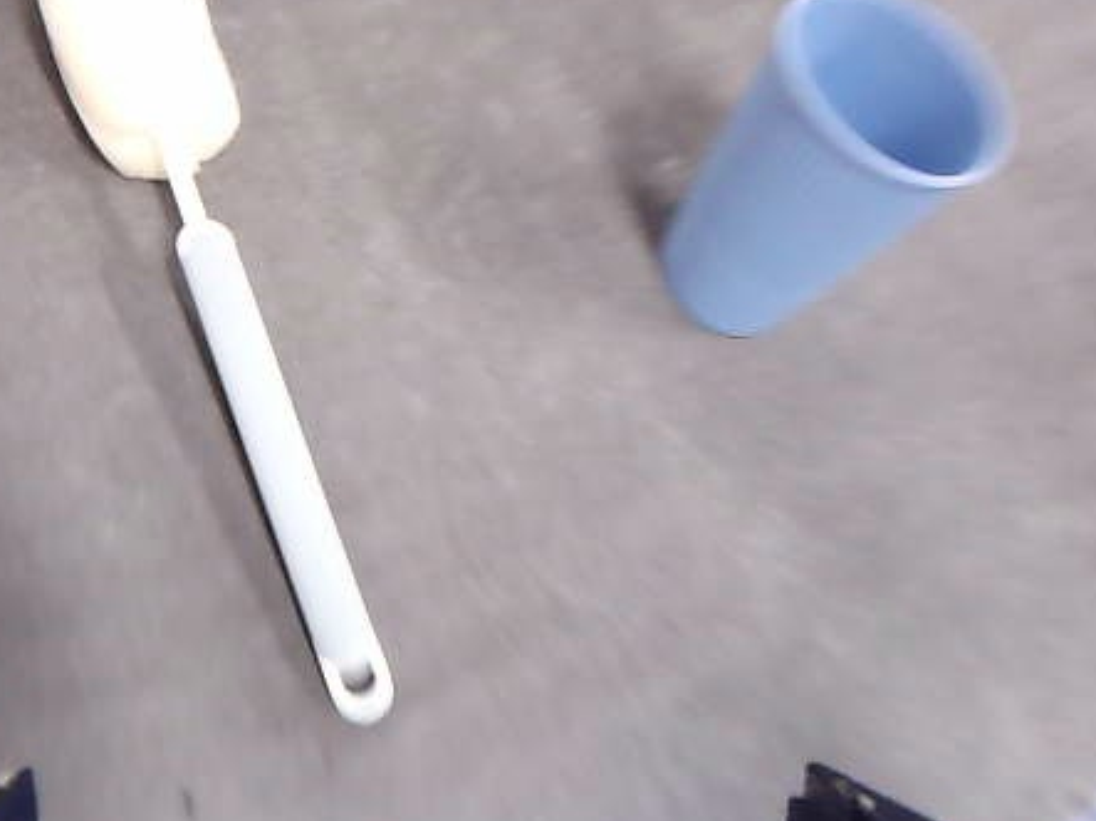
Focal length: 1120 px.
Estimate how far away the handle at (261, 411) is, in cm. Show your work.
True span ≈ 17.1 cm
Edges: (194, 222), (372, 720)
Apparent span = √((372 - 194)² + (720 - 222)²) = 529 px
Depth = focal length × true span / apparent span = 1120 × 17.1 / 529 = 36.2 cm
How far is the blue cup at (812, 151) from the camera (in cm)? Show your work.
True span ≈ 7.0 cm
Edges: (757, 73), (880, 247)
Apparent span = √((880 - 757)² + (247 - 73)²) = 213 px
Depth = focal length × true span / apparent span = 1120 × 7.0 / 213 = 36.8 cm
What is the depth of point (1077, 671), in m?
0.42
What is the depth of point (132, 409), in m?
0.36
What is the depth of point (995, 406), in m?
0.47
